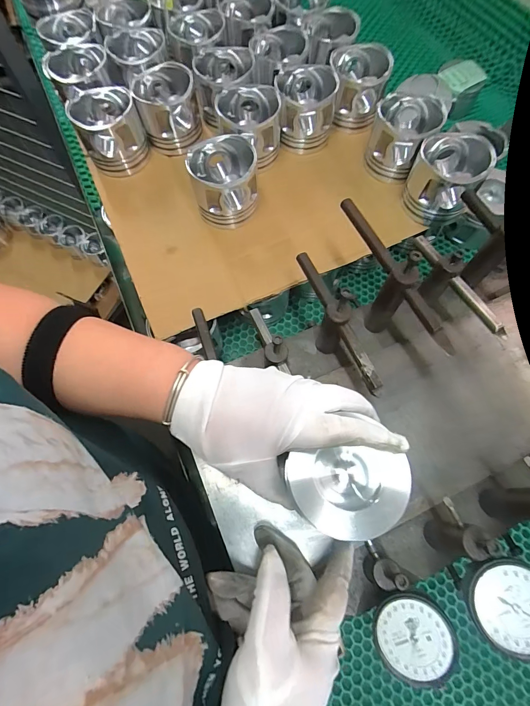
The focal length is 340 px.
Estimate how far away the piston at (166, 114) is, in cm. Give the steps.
Endpoints: (154, 66), (185, 151)
Physical size ≈ 12.9 cm
Size in the image = √((185 - 154)² + (151 - 66)²) = 90 px
Distance from the camera = focal length · physical size / size in the image = 340 · 12.9 / 90 = 48.7 cm
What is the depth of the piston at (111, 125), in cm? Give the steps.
Endpoints: (87, 90), (131, 174)
Physical size ≈ 13.2 cm
Size in the image = √((131 - 87)² + (174 - 90)²) = 95 px
Distance from the camera = focal length · physical size / size in the image = 340 · 13.2 / 95 = 47.2 cm
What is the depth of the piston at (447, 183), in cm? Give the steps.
Endpoints: (477, 135), (414, 219)
Physical size ≈ 13.1 cm
Size in the image = √((477 - 414)² + (219 - 135)²) = 105 px
Distance from the camera = focal length · physical size / size in the image = 340 · 13.1 / 105 = 42.4 cm
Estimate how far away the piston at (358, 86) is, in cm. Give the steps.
Endpoints: (361, 43), (361, 128)
Physical size ≈ 12.2 cm
Size in the image = 128 - 43 = 85 px
Distance from the camera = focal length · physical size / size in the image = 340 · 12.2 / 85 = 48.8 cm
